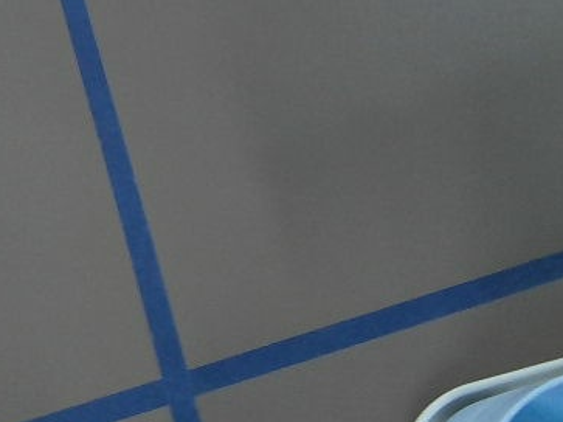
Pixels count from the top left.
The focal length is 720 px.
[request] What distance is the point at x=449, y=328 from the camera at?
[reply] Approximately 283 mm.
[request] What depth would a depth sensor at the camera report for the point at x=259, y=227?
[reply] Approximately 286 mm.
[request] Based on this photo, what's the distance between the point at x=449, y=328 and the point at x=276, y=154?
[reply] Approximately 95 mm.
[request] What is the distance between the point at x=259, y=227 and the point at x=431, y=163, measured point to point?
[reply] Approximately 75 mm.
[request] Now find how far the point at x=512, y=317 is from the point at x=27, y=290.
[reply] Approximately 187 mm.
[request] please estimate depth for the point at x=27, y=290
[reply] Approximately 273 mm.
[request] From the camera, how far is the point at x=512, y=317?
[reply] Approximately 286 mm.
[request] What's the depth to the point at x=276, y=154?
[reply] Approximately 294 mm.
